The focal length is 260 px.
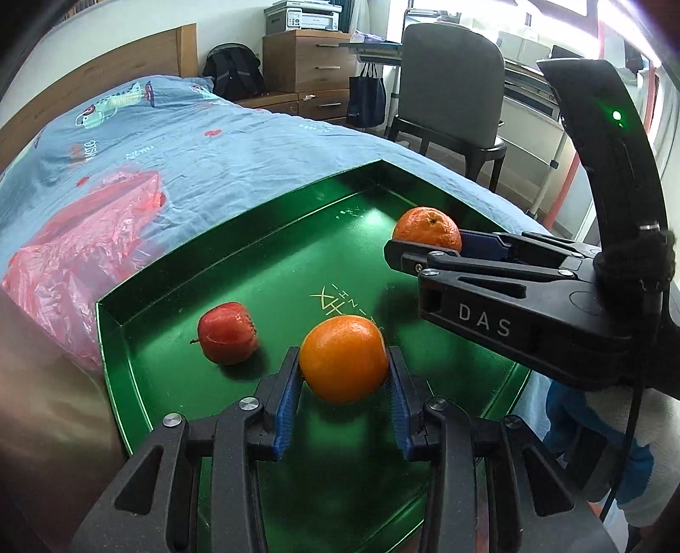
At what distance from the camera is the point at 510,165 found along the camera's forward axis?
1.117 m

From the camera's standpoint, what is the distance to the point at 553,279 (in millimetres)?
77

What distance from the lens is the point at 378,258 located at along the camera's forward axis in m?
0.205

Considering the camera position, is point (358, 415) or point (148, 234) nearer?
point (358, 415)

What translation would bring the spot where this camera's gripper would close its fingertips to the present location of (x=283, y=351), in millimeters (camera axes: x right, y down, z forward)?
(-35, 4, 23)

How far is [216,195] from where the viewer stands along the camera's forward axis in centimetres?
25.4

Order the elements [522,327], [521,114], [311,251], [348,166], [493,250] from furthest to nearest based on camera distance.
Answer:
[521,114] → [348,166] → [311,251] → [493,250] → [522,327]

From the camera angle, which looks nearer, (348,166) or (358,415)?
(358,415)

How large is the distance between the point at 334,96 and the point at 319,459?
1787 mm

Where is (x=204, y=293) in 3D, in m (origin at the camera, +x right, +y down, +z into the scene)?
(-0.102, 0.005, 0.175)

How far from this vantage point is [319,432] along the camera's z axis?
0.406ft

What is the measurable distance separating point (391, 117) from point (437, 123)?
84.4 centimetres

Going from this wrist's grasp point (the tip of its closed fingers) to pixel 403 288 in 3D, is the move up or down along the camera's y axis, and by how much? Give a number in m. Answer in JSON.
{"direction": "up", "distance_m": 0.034}

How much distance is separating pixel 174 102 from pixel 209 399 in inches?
46.06

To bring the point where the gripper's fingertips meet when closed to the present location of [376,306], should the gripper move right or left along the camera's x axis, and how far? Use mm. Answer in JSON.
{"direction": "right", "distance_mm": 24}

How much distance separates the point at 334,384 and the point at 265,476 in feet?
0.237

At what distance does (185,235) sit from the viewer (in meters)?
0.208

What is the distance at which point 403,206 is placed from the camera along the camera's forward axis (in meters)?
0.253

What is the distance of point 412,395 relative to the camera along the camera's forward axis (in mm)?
83

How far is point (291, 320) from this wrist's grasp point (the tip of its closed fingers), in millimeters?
50

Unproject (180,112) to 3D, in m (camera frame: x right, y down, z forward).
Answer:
(-0.600, -0.658, 0.674)

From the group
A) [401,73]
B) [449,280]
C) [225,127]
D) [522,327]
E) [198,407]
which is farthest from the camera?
[401,73]

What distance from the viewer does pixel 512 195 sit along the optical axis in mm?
1227

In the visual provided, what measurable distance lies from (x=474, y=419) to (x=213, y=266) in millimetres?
199

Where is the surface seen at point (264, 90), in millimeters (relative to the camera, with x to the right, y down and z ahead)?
(-456, -1185, 1190)

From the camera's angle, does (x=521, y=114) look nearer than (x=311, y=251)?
No
